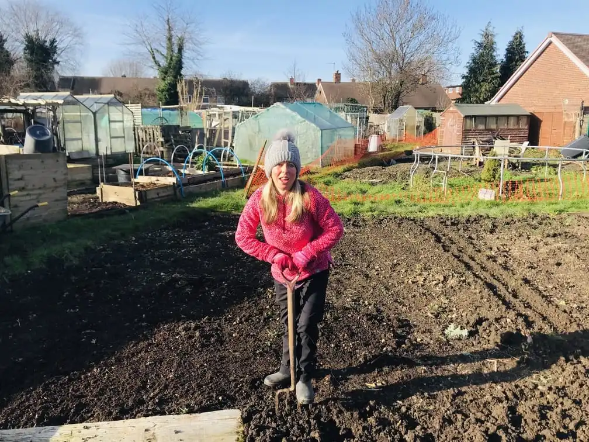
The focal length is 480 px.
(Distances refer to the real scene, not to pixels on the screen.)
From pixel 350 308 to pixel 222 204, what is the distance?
5.83 meters

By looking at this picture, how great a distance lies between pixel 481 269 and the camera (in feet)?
19.9

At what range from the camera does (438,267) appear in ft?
19.8

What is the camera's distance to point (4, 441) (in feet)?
8.48

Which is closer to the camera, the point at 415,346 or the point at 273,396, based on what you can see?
the point at 273,396

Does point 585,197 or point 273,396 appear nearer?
point 273,396

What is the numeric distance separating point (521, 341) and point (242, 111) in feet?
71.2

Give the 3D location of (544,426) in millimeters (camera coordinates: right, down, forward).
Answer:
(1547, 1269, 2939)

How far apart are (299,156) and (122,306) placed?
111 inches

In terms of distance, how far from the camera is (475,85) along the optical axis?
124 feet

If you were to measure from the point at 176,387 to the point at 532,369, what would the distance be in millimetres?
2658

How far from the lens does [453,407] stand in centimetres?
312

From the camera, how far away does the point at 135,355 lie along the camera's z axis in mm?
3791

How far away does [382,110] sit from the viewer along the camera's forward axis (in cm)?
4028

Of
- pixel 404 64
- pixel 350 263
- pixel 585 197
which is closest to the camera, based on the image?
pixel 350 263

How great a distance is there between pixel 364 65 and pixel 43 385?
39795mm

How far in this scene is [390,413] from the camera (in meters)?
3.04

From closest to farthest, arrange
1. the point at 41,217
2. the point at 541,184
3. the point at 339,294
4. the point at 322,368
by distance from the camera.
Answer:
the point at 322,368
the point at 339,294
the point at 41,217
the point at 541,184

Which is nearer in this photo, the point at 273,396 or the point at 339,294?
the point at 273,396

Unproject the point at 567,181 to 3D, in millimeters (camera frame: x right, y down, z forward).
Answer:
(7783, -1124, 13555)

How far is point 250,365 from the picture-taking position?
11.9 feet

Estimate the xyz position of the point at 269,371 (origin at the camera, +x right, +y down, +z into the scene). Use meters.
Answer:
(-0.19, 1.11, 3.52)

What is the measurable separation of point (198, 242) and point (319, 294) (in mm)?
4545
